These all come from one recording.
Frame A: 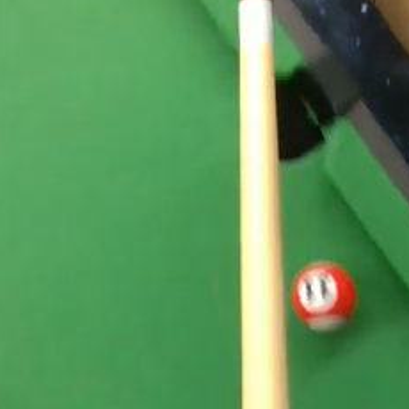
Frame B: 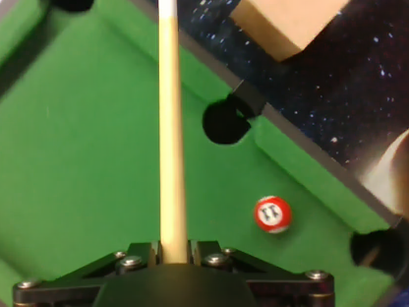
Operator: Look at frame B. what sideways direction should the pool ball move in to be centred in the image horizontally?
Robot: left
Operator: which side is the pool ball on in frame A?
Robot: right
